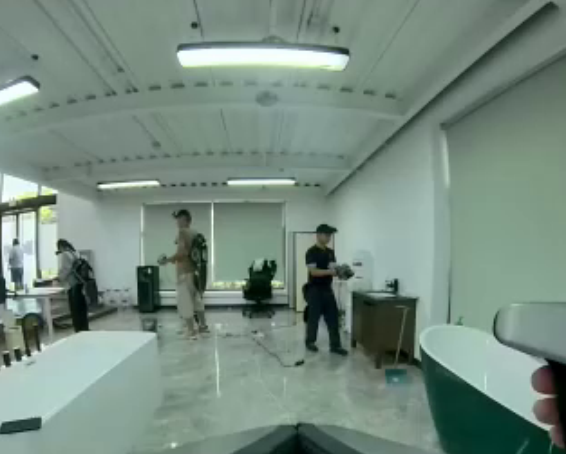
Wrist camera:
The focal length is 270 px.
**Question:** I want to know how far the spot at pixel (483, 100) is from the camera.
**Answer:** 2122 millimetres

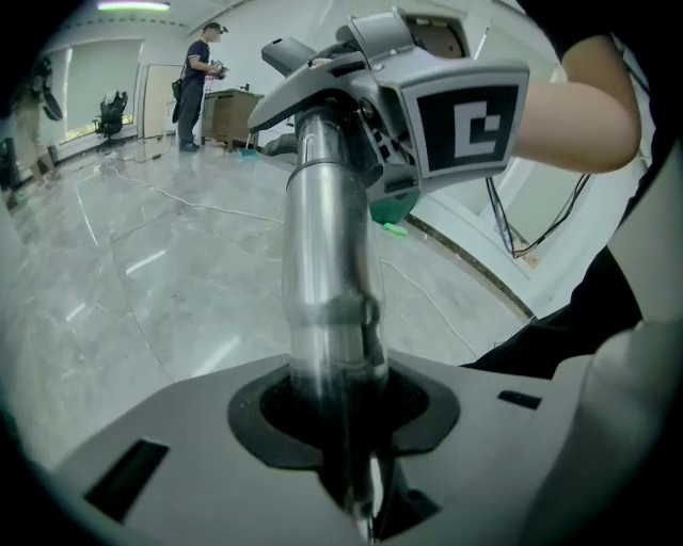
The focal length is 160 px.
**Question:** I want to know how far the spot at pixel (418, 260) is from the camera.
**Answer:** 976 millimetres

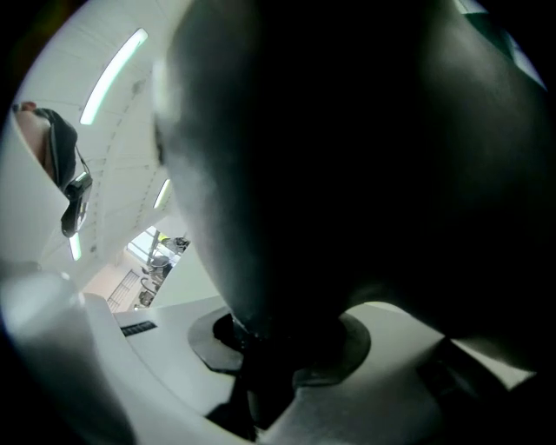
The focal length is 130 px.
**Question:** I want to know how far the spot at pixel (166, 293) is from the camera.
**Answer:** 656 millimetres

